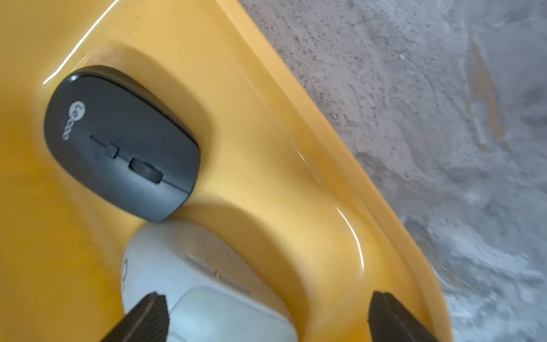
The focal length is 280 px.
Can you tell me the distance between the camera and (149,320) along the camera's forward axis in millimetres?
86

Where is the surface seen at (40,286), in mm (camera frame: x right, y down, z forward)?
(-117, 54, 146)

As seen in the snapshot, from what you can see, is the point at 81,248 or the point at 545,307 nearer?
the point at 545,307

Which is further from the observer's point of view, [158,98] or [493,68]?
[158,98]

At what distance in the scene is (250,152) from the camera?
159 millimetres

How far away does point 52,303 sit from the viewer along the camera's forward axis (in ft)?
0.478

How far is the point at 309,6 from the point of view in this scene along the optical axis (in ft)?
0.482

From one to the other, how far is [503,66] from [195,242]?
0.172m

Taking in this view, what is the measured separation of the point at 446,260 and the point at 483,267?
0.017 meters

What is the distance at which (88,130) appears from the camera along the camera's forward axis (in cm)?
14.2

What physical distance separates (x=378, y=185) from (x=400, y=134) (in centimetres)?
2.7

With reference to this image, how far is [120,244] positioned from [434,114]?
193 millimetres

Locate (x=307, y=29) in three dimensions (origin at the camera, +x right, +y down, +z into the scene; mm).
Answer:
(18, -72, 148)

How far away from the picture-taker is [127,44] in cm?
16.5

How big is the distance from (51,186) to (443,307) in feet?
0.692

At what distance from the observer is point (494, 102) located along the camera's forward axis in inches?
5.32

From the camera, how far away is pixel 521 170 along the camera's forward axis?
136 mm

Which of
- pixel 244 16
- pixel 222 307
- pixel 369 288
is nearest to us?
pixel 244 16

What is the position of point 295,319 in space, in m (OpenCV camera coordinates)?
(0.012, 0.076, 0.165)

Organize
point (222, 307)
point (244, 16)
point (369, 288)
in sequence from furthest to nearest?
point (369, 288) > point (222, 307) > point (244, 16)

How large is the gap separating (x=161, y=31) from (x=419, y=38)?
0.143 m

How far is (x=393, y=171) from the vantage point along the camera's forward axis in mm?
148

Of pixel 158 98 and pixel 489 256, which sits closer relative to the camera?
pixel 489 256
